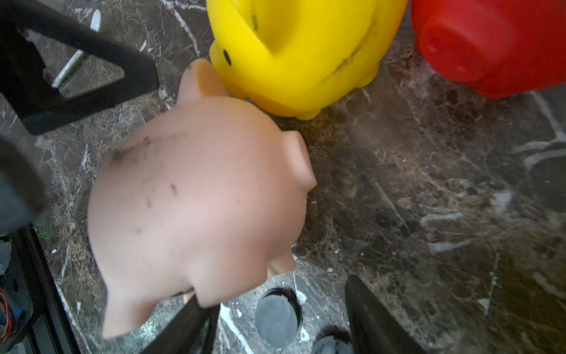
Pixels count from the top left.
(1) For the fingertips to meet the black round plug at <277, 319>, what sideways, vertical and forward/back shift is required (centimetres)? A rough figure will do. Answer in a sentence.
Solution: Seen from the gripper's frame, the fingertips reach the black round plug at <277, 319> by moving 0 centimeters left, 6 centimeters down and 2 centimeters forward.
(2) how far to strafe and how far to raise or lower to aim at the pale pink piggy bank at <196, 199>
Answer in centimetres. A rough figure will do. Answer in a sentence.
Solution: In the wrist camera view, aligning the jaws with the pale pink piggy bank at <196, 199> takes a move of 3 centimeters left and 5 centimeters up.
(3) Estimate depth: the pale pink piggy bank at <196, 199>. Answer in centimetres. A rough figure will do. Answer in a sentence.
Solution: The pale pink piggy bank at <196, 199> sits 7 centimeters from the camera.
